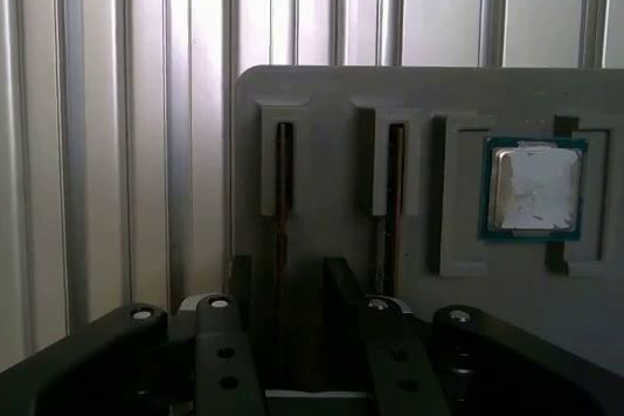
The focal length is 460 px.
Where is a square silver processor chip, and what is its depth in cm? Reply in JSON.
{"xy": [535, 177], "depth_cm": 15.9}
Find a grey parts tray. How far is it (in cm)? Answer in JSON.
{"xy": [561, 290], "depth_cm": 17.6}
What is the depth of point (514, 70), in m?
0.168
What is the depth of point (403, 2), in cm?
17.2
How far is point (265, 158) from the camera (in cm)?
15.3
